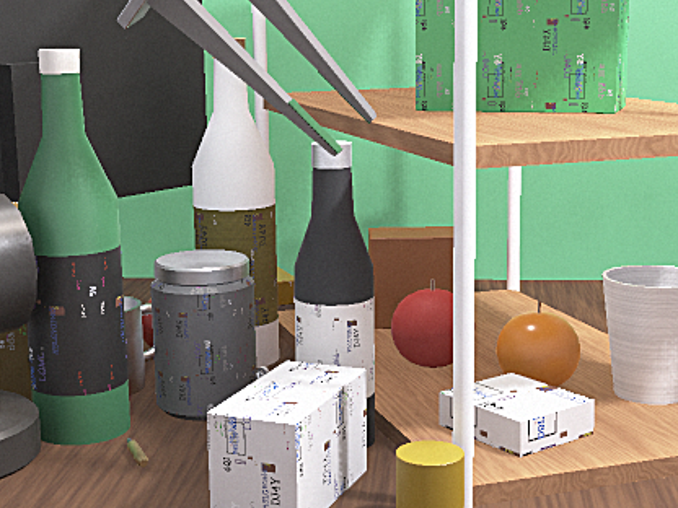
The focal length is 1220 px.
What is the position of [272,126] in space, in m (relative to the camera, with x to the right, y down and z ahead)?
(-0.084, -0.163, 1.557)

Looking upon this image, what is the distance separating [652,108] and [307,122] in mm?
540

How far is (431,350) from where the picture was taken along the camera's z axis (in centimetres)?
104.9

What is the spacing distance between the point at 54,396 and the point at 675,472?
465 mm

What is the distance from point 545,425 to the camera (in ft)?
2.868

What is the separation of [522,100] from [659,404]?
0.873 feet

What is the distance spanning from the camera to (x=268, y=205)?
1.118 metres

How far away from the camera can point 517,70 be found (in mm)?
978

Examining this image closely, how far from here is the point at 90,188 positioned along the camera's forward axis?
91.7 centimetres

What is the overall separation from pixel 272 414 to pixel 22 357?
1.102 ft

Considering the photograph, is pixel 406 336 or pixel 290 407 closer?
pixel 290 407

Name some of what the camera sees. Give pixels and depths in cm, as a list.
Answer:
- cup [652,329]: 95.3 cm
- bottle [74,272]: 91.6 cm
- box [287,446]: 76.3 cm

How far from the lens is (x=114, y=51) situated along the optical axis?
1.273 m

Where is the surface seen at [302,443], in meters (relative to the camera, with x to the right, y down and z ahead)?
(-0.023, 0.120, 0.769)

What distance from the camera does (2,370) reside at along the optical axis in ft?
3.370

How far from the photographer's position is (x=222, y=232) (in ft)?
3.625
